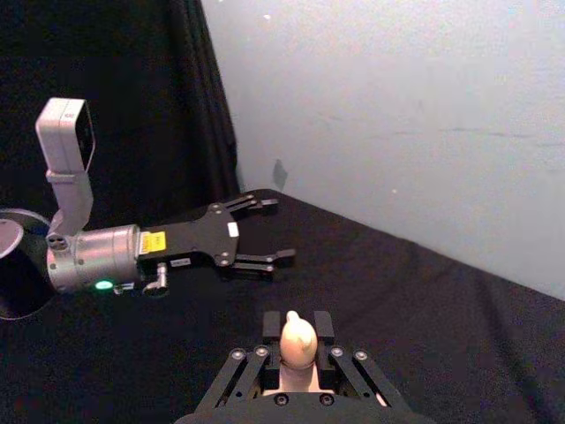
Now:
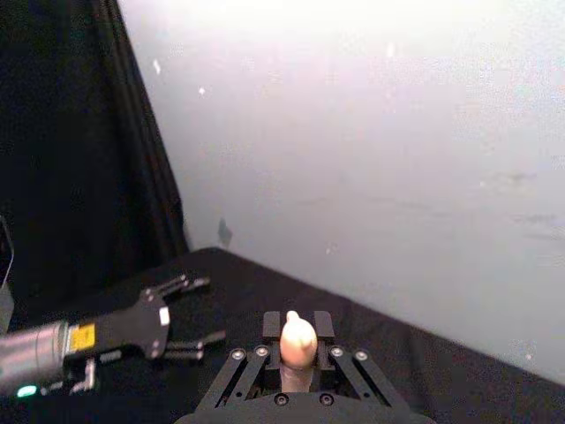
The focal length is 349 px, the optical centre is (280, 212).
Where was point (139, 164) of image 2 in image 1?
[196, 100]
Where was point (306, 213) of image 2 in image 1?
[376, 149]
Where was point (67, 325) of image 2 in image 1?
[139, 229]
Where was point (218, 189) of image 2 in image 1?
[277, 126]
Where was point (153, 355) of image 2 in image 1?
[223, 263]
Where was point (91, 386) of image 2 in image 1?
[163, 285]
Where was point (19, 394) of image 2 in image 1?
[98, 286]
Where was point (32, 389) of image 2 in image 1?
[109, 284]
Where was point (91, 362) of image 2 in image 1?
[162, 265]
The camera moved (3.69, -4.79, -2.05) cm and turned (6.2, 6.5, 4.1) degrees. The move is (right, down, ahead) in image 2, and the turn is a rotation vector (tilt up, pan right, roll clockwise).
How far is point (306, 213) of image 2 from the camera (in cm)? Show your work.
Same point in image 1: (376, 149)
Lens distortion: small
Corrected for the turn = (376, 149) rotated by (-6.2, -6.5, -4.1) degrees = (330, 183)
Parallax in y = 183 - 213 = -30 px
Pixels from centre = 183 - 212 = -29 px
Depth = (focal length · move down - pixels from centre · move ahead) / parallax = (349 · (-4.79) - (-29) · (-2.05)) / (-30) = (-1671.71 - 59.45) / (-30) = -1731.16 / (-30) = 57.7 cm
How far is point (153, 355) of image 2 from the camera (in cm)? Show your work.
Same point in image 1: (223, 263)
Lens distortion: small
Corrected for the turn = (223, 263) rotated by (-6.2, -6.5, -4.1) degrees = (185, 310)
Parallax in y = 310 - 355 = -45 px
Pixels from centre = 310 - 212 = 98 px
Depth = (focal length · move down - pixels from centre · move ahead) / parallax = (349 · (-4.79) - 98 · (-2.05)) / (-45) = (-1671.71 - (-200.9)) / (-45) = -1470.81 / (-45) = 32.7 cm
